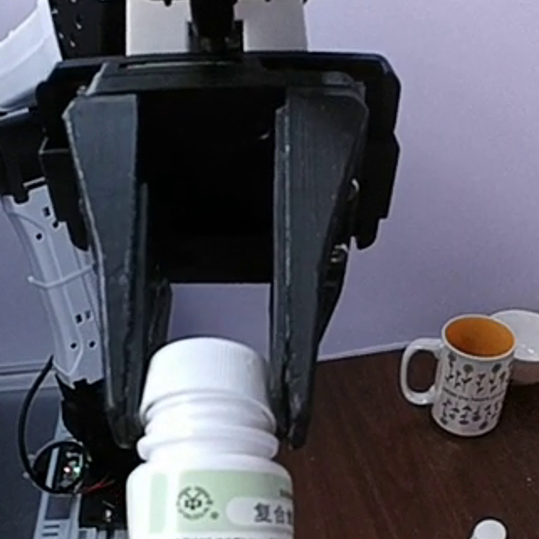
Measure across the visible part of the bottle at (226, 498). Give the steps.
Actual span ≈ 2.7 cm
Edges: (128, 502), (291, 496)
Span in the image = √((291 - 128)² + (502 - 496)²) = 163 px
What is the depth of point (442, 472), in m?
0.567
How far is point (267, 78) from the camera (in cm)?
13.6
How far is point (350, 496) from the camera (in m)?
0.560
